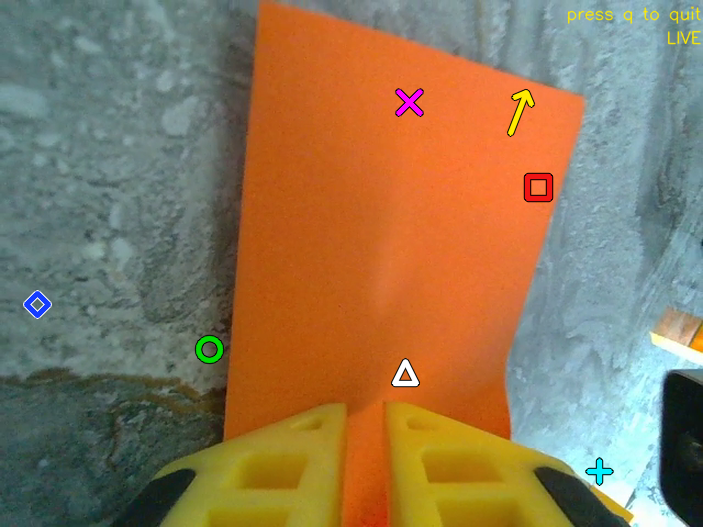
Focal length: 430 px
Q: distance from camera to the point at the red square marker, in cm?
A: 11.0 cm or so.
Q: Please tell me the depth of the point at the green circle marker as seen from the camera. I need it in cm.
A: 6.7 cm, roughly.
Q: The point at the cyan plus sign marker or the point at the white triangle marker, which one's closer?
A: The point at the white triangle marker is nearer.
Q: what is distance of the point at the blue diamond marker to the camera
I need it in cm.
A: Estimated at 5.0 cm.
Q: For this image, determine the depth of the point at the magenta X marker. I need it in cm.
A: 7.2 cm.
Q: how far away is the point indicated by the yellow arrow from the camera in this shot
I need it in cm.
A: The depth is 9.2 cm.
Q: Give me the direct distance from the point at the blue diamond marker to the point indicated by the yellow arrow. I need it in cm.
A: ~9.5 cm
